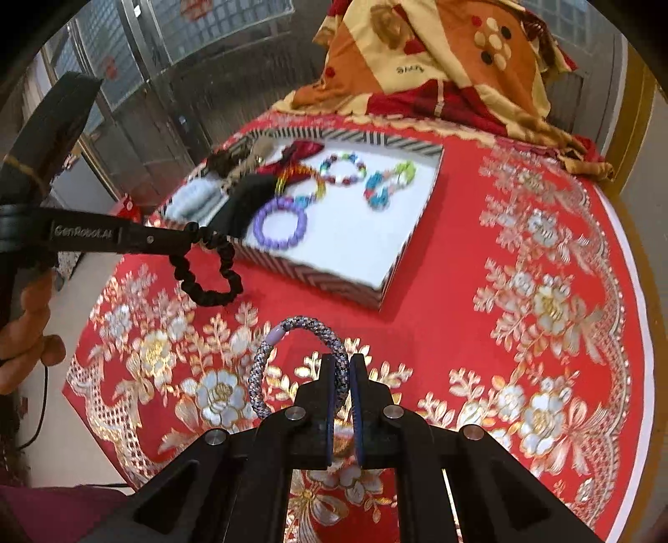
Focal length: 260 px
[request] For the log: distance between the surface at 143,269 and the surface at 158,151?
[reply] 134.2cm
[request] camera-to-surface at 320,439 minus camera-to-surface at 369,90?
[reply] -34.2cm
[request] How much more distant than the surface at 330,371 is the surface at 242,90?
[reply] 58.8cm
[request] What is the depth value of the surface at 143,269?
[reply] 28.7cm
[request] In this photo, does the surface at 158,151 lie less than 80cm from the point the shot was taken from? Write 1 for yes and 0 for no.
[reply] 0
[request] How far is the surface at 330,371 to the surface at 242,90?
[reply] 106.3cm
